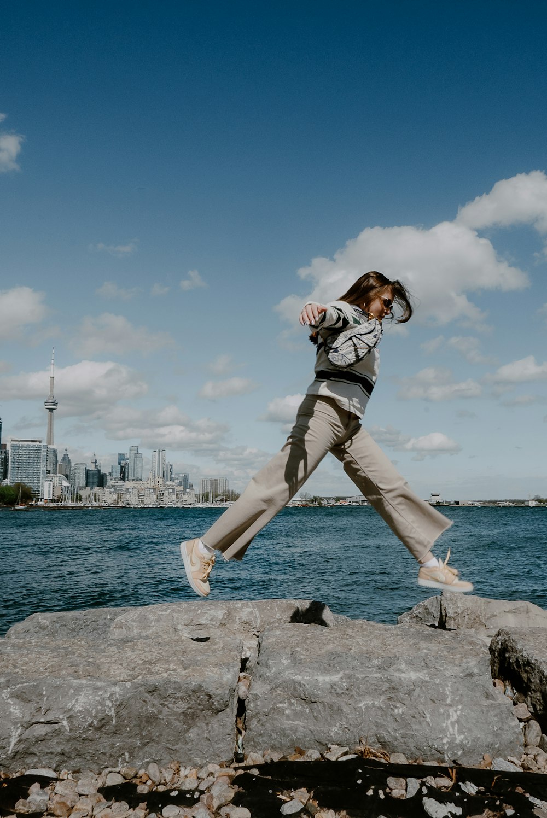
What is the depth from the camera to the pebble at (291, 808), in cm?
282.6
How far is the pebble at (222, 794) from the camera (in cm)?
295.5
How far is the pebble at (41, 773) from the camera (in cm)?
317.6
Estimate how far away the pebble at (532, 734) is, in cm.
363.3
